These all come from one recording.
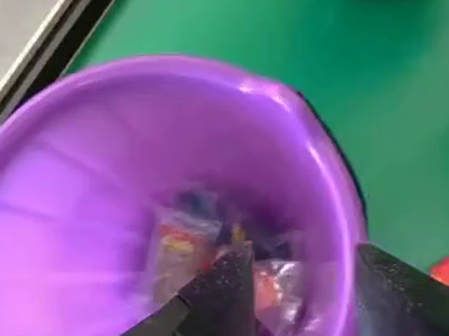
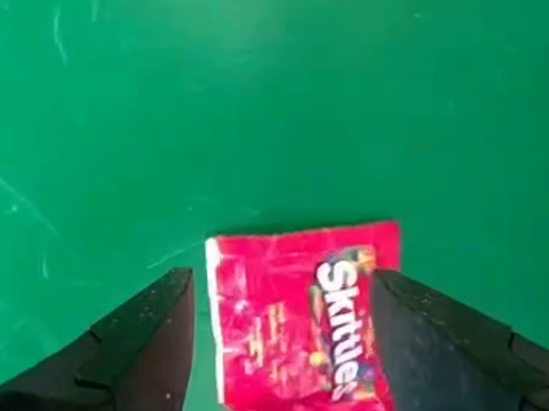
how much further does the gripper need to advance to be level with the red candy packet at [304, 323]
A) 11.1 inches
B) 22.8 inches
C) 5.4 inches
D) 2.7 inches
D
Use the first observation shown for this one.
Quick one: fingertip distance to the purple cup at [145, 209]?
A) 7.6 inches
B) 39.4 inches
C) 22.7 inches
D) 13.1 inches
A
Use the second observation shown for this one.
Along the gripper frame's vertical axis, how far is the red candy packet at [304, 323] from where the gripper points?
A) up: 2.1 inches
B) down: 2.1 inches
B
